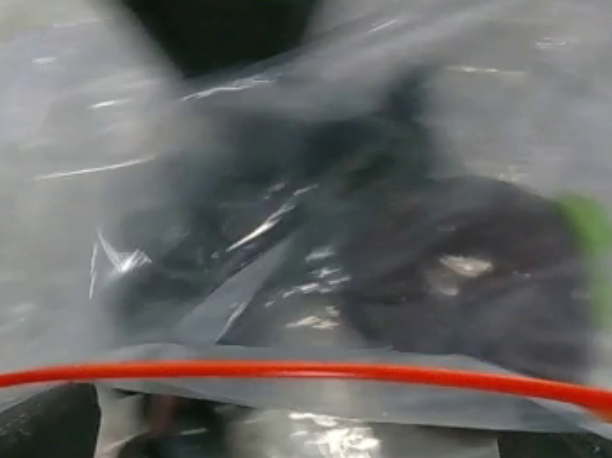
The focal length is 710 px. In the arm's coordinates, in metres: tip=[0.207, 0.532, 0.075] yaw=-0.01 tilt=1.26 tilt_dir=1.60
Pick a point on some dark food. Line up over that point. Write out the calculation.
Dark food: at (466, 272)
Going straight down, the gripper lands at: (324, 452)
Error right in the image ≈ 0.044 m
Error up in the image ≈ 0.053 m
Image right, in the arm's axes = (cos(yaw), sin(yaw)) = (cos(-0.01), sin(-0.01)) = (1.000, -0.010)
Image up, in the arm's axes = (-sin(yaw), cos(yaw)) = (0.010, 1.000)
Move = error right × image right + error up × image up = 0.044 × (1.000, -0.010) + 0.053 × (0.010, 1.000) = (0.045, 0.053) m
New position = tip + move = (0.207, 0.532) + (0.045, 0.053) = (0.252, 0.585) m
Distance to move = √(0.045² + 0.053²) = 0.070 m
Lined up to begin with (within 0.02 m)? 0.070 ≥ 0.02, so no
